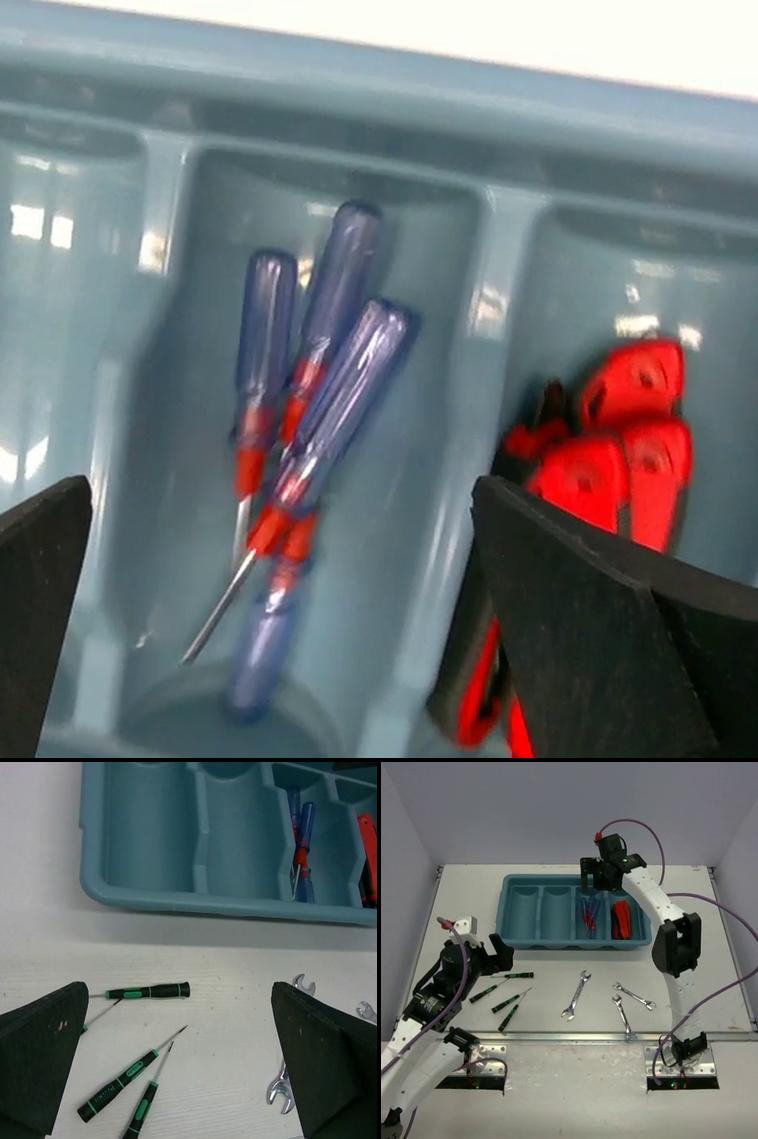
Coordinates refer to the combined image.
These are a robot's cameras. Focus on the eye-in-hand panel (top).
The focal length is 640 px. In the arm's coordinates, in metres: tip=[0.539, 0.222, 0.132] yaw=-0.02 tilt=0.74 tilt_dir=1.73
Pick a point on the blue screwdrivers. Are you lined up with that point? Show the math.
Blue screwdrivers: pixel (319, 407)
Going straight down, the gripper lands at: (327, 415)
Offset right in the image ~ -0.003 m
Offset up in the image ~ 0.003 m
Image right, in the arm's axes = (cos(yaw), sin(yaw)) = (cos(-0.02), sin(-0.02)) = (1.000, -0.020)
Image up, in the arm's axes = (-sin(yaw), cos(yaw)) = (0.020, 1.000)
Move = offset right * image right + offset up * image up = -0.003 * (1.000, -0.020) + 0.003 * (0.020, 1.000) = (-0.003, 0.003) m
Target = tip + move = (0.539, 0.222) + (-0.003, 0.003) = (0.536, 0.225) m
Distance to move = sqrt((-0.003)**2 + 0.003**2) = 0.004 m
Lined up (within 0.02 m)? 0.004 < 0.02, so yes
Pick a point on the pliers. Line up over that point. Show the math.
Pliers: pixel (603, 470)
Going straight down, the gripper lands at: (327, 415)
Offset right in the image ~ 0.099 m
Offset up in the image ~ -0.012 m
Image right, in the arm's axes = (cos(yaw), sin(yaw)) = (cos(-0.02), sin(-0.02)) = (1.000, -0.020)
Image up, in the arm's axes = (-sin(yaw), cos(yaw)) = (0.020, 1.000)
Move = offset right * image right + offset up * image up = 0.099 * (1.000, -0.020) + (-0.012) * (0.020, 1.000) = (0.099, -0.014) m
Target = tip + move = (0.539, 0.222) + (0.099, -0.014) = (0.638, 0.208) m
Distance to move = sqrt(0.099**2 + (-0.014)**2) = 0.100 m
Lined up before the move (within 0.02 m)? 0.100 >= 0.02, so no
